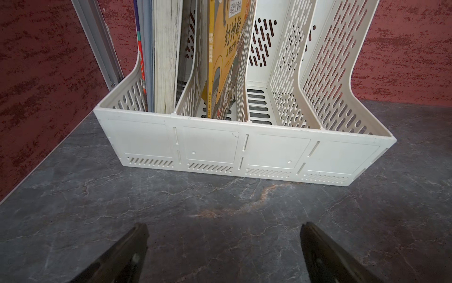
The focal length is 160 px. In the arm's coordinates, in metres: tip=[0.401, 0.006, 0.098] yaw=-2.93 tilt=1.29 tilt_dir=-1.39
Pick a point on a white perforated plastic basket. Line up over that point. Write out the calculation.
White perforated plastic basket: at (302, 133)
Going straight down, the gripper lands at: (216, 265)
Gap right in the image ≈ 0.084 m
Gap up in the image ≈ 0.092 m
Image right, in the arm's axes = (cos(yaw), sin(yaw)) = (cos(-2.93), sin(-2.93)) = (-0.978, -0.210)
Image up, in the arm's axes = (-sin(yaw), cos(yaw)) = (0.210, -0.978)
Move = gap right × image right + gap up × image up = 0.084 × (-0.978, -0.210) + 0.092 × (0.210, -0.978) = (-0.063, -0.108) m
New position = tip + move = (0.401, 0.006) + (-0.063, -0.108) = (0.338, -0.102) m
Length of the move = √((-0.063)² + (-0.108)²) = 0.125 m
Lined up before moving (within 0.02 m)? 0.125 ≥ 0.02, so no
